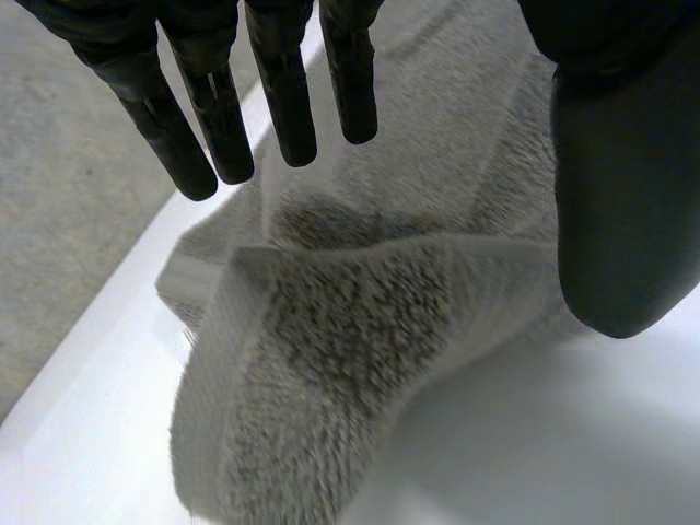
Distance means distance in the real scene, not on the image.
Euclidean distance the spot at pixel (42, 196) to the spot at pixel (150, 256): 16.0 cm
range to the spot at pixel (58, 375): 51.1 cm
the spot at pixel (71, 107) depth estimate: 54.5 cm
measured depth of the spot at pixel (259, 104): 61.6 cm
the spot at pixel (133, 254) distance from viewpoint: 59.0 cm
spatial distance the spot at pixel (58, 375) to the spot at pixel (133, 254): 17.6 cm
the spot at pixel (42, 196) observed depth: 54.3 cm
